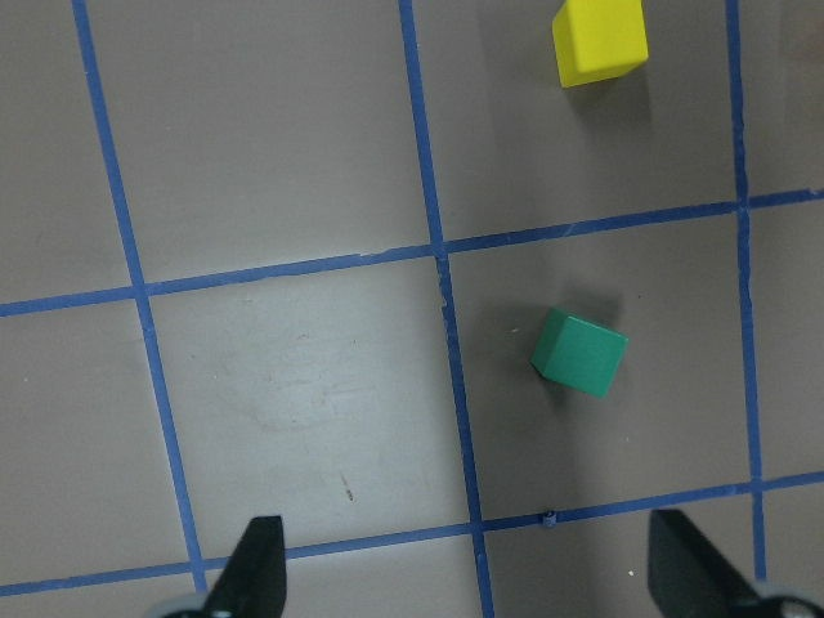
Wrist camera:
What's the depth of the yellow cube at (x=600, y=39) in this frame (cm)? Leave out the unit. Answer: 41
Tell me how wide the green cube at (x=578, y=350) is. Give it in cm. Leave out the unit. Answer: 7
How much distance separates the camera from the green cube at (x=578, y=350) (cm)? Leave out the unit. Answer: 44
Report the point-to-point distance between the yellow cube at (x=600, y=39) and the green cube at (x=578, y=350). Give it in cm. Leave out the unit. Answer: 22
